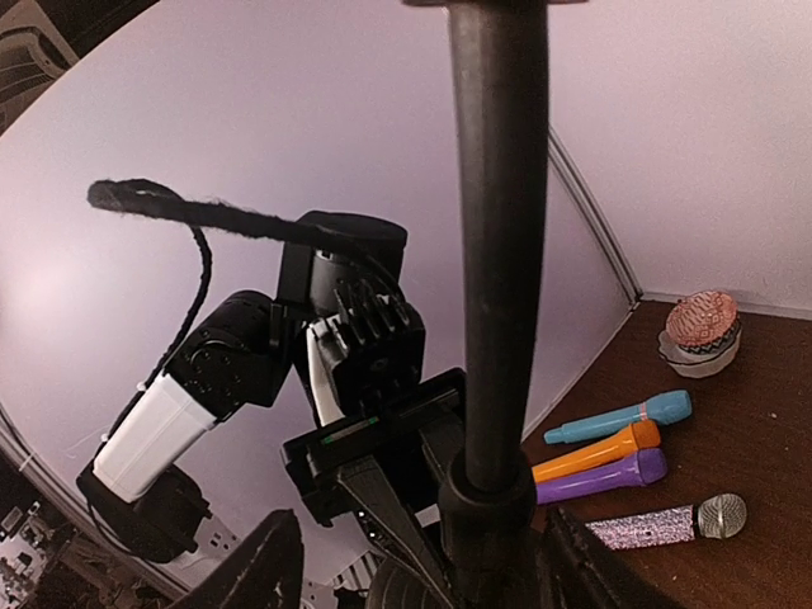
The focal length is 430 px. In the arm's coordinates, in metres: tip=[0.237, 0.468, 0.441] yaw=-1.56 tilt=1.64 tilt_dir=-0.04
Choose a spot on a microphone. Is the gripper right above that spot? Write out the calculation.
Microphone: at (717, 519)
Going straight down, the gripper lands at: (451, 558)
Offset right in the image: about 0.114 m
Offset up in the image: about 0.170 m
Image right, in the arm's axes = (cos(yaw), sin(yaw)) = (cos(-1.56), sin(-1.56)) = (0.011, -1.000)
Image up, in the arm's axes = (-sin(yaw), cos(yaw)) = (1.000, 0.011)
Move = offset right * image right + offset up * image up = 0.114 * (0.011, -1.000) + 0.170 * (1.000, 0.011) = (0.171, -0.112) m
Target = tip + move = (0.237, 0.468) + (0.171, -0.112) = (0.408, 0.356) m
Length of the move = sqrt(0.171^2 + (-0.112)^2) = 0.204 m
Lined up (within 0.02 m)? 0.204 >= 0.02, so no
